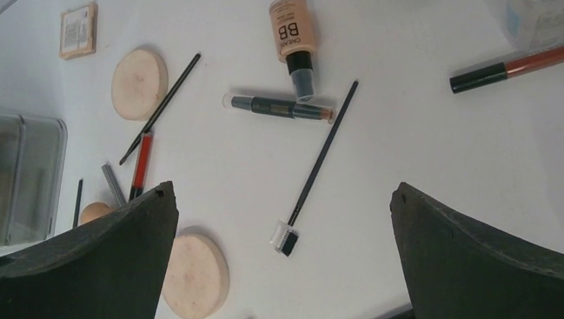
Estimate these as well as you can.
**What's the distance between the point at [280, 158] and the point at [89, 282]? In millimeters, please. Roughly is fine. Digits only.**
289

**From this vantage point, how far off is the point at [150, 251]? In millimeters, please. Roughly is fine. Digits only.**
119

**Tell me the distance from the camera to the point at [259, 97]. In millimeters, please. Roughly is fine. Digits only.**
370

